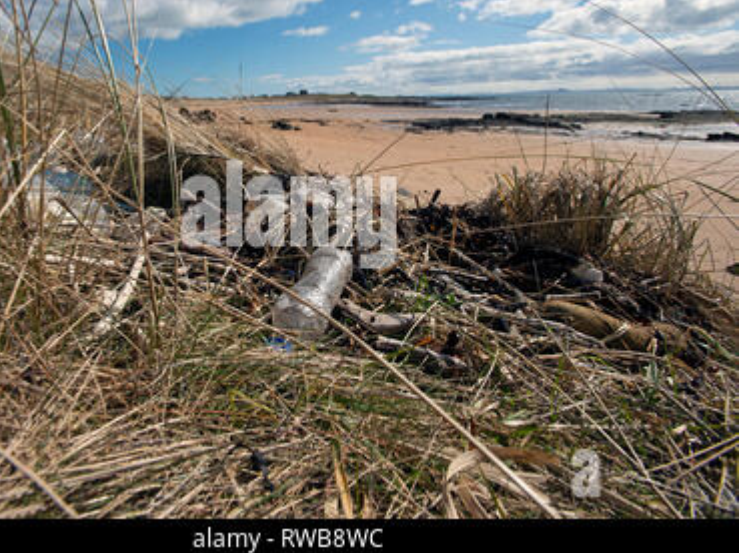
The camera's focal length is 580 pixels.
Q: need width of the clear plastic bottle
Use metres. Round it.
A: 0.08 m.
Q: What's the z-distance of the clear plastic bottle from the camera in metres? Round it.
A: 1.11 m.
